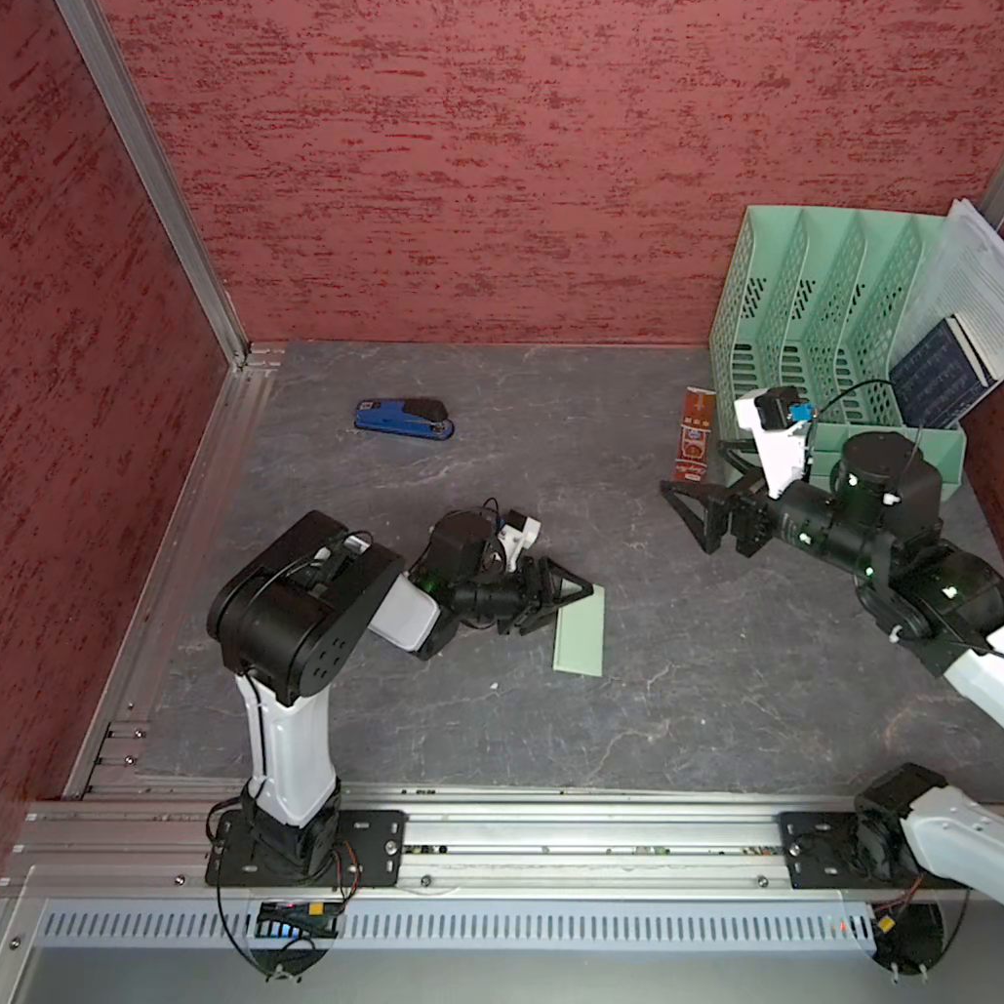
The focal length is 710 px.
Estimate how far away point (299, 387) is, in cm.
116.8
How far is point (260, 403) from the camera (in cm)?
117.4
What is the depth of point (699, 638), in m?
0.907
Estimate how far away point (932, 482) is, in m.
0.515
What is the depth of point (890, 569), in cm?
53.7
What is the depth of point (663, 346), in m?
1.256
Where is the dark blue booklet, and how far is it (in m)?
(937, 379), 1.017 m
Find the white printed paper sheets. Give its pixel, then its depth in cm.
(977, 275), 97.0 cm
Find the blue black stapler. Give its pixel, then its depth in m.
(401, 416), 1.083 m
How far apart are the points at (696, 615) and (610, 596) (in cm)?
11.5
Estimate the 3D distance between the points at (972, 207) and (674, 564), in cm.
66.2
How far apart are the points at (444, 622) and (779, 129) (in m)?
0.771
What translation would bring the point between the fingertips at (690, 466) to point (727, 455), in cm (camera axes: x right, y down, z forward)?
4.3, -1.1, 2.1
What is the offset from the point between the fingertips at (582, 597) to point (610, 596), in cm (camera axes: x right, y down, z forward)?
3.9, 0.7, 3.1
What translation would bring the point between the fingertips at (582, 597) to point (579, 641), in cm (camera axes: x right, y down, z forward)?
-0.5, 4.9, -2.4
